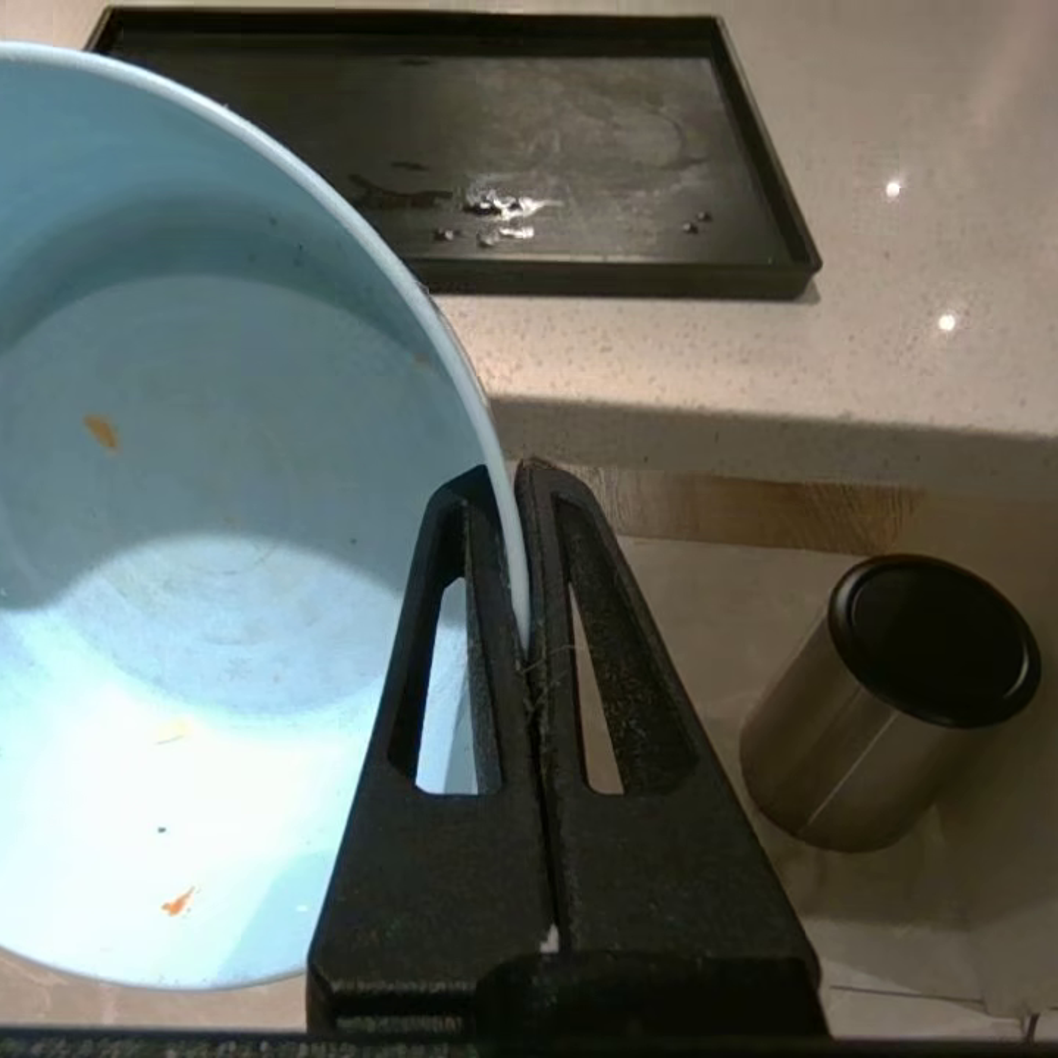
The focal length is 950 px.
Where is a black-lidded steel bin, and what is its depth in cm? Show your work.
Location: (886, 706)
Edges: (810, 635), (951, 769)
Size in the image = √((951 - 810)² + (769 - 635)²) = 195 px
True size ≈ 19.1 cm
Depth = focal length · true size / size in the image = 950 · 19.1 / 195 = 93.1 cm
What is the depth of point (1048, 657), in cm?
95.1
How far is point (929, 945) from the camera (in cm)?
105.8
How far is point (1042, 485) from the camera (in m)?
0.39
